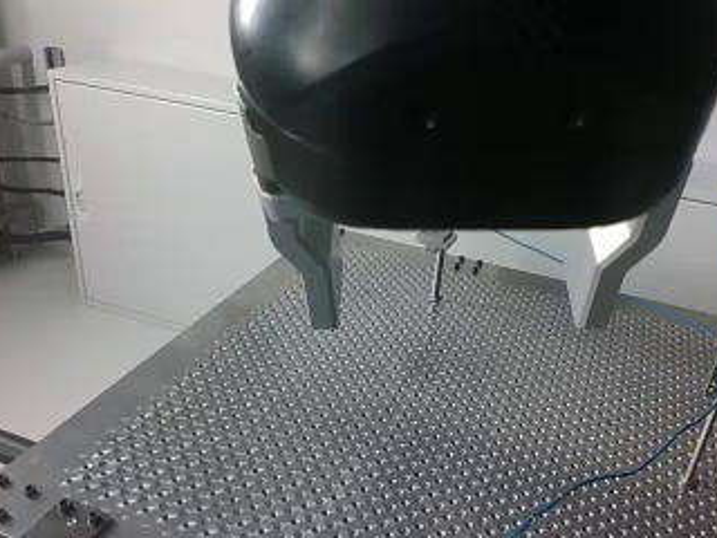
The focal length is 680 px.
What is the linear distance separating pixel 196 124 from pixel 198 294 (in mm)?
509

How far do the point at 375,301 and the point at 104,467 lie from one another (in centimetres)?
42.5

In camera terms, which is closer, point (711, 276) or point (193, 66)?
point (711, 276)

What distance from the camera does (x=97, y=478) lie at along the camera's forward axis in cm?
61.9

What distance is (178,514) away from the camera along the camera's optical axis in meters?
0.59

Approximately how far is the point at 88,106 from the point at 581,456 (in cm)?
162.6

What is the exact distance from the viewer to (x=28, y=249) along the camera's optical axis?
249.6 centimetres

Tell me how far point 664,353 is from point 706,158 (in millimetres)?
834

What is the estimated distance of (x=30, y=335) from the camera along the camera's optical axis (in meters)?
2.04

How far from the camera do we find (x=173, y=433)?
67.8 cm

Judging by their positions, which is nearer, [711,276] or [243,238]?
[711,276]

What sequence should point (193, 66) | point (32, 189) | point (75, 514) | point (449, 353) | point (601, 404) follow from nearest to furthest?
point (75, 514) < point (601, 404) < point (449, 353) < point (193, 66) < point (32, 189)

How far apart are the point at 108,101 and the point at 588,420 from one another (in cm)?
153.4

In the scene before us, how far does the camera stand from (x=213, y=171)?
179.5 cm

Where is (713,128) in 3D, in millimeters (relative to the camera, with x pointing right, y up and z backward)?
(792, 313, -1486)

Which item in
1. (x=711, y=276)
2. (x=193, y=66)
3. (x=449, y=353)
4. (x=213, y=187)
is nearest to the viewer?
(x=449, y=353)

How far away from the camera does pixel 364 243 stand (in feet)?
3.67

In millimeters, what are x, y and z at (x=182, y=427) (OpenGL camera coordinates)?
(-175, -158, -688)

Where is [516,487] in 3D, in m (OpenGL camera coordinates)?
(0.151, -0.209, -0.637)

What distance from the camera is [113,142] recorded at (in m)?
1.88

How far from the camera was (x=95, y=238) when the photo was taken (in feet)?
6.78

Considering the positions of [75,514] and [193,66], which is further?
[193,66]

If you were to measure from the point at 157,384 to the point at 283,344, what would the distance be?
15.5cm
